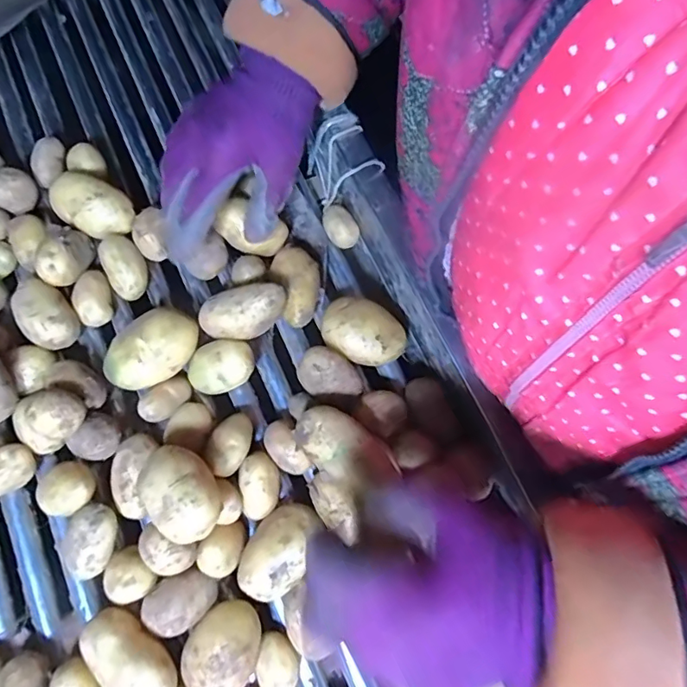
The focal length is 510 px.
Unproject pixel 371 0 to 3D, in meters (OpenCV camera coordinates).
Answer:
(0.017, -0.223, 0.327)

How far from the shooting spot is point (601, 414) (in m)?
0.252

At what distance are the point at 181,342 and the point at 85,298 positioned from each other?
0.093 metres

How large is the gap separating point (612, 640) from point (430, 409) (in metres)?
0.210

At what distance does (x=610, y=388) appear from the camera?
0.232 m

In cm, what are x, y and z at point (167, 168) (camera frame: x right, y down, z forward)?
(-12.6, -12.5, 35.3)

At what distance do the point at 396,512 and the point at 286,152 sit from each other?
0.797 feet

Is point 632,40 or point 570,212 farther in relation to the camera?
point 570,212

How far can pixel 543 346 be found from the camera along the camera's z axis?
249mm

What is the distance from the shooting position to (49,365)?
0.376 m

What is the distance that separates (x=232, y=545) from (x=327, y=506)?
0.070m

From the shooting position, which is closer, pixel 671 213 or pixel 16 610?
pixel 671 213

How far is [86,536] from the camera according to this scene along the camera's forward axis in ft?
1.101

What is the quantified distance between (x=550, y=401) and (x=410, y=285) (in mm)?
158

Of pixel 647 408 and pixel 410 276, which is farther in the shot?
pixel 410 276

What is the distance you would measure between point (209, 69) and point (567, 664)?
531 mm

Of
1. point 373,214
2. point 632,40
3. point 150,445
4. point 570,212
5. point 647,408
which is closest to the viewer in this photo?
point 632,40

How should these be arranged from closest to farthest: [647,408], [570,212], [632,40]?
[632,40] → [570,212] → [647,408]

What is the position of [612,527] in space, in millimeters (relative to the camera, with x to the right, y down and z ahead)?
(117, 80, 238)

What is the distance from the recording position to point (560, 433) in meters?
0.285

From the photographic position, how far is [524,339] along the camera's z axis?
25.6 centimetres

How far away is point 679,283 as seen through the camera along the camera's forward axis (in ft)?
0.588

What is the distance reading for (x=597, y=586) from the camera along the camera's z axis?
217 millimetres
